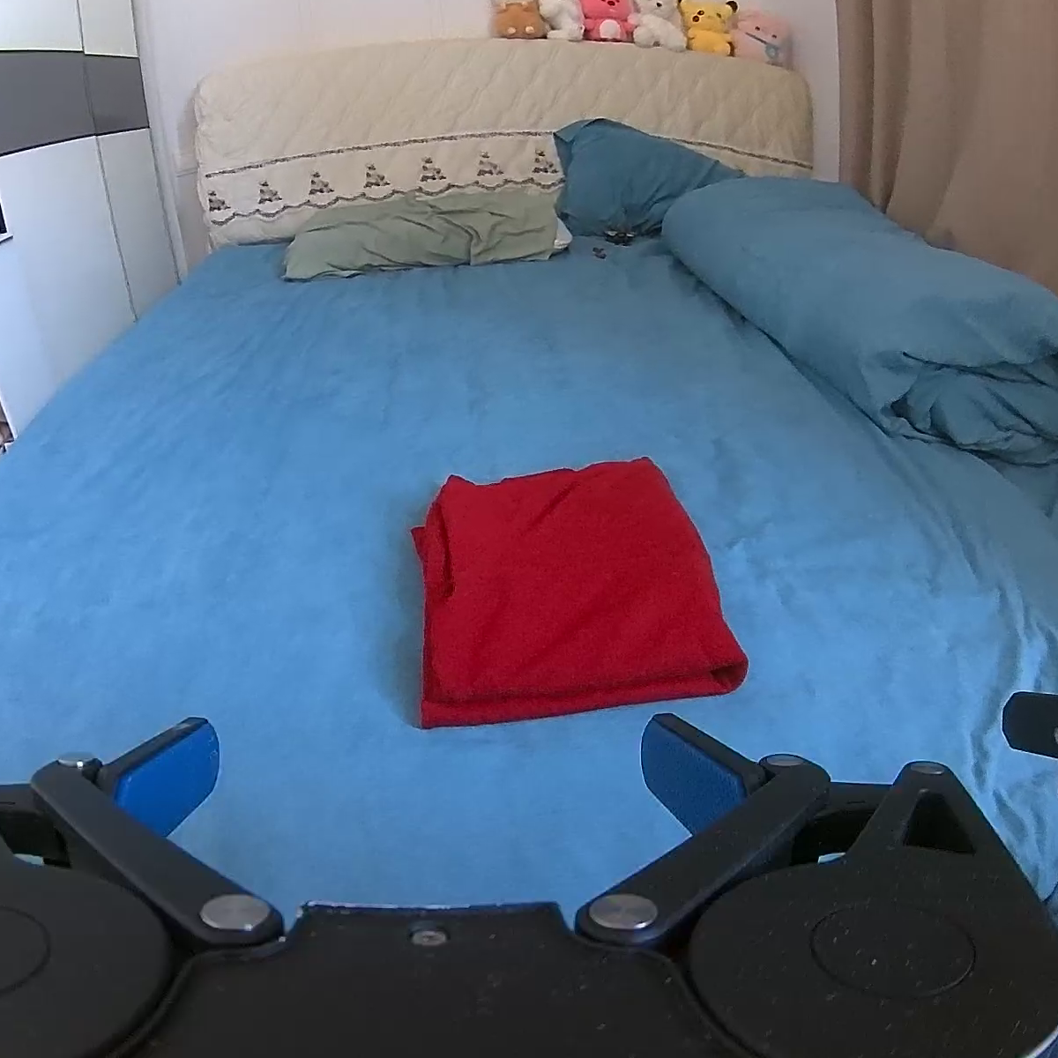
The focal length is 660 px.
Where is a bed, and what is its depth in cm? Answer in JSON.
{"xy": [173, 491], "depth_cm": 66.9}
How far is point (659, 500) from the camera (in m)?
0.532
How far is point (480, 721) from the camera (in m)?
0.409
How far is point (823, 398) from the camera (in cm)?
72.5
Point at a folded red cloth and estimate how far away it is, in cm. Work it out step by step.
Pixel: (569, 588)
Opposite edges: (423, 605), (714, 576)
Size in pixels = √((714 − 423)² + (605 − 576)²) = 292 px
True size ≈ 21.7 cm
Distance = focal length × true size / size in pixels = 660 × 21.7 / 292 = 49.0 cm
